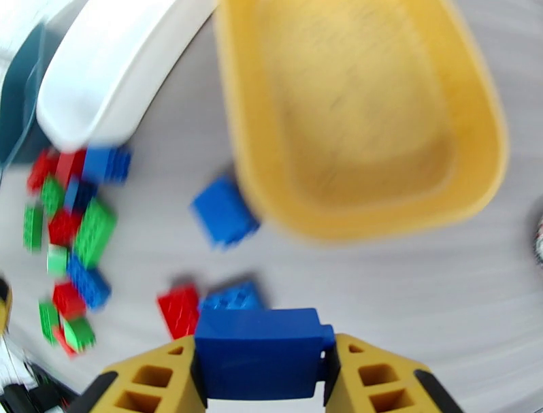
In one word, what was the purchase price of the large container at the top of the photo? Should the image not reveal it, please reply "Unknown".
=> Unknown
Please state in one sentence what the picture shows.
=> The picture shows a gripper holding a blue block above a grey surface, on which there are red, green and blue toy bricks, a yellow tub and a white container.
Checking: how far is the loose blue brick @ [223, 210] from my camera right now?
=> 194 mm
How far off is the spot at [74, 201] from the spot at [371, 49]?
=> 313 mm
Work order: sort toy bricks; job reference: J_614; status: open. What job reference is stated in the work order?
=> The job reference stated in the work order is J_614.
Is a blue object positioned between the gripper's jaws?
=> Yes, a blue object is positioned between the gripper's jaws.
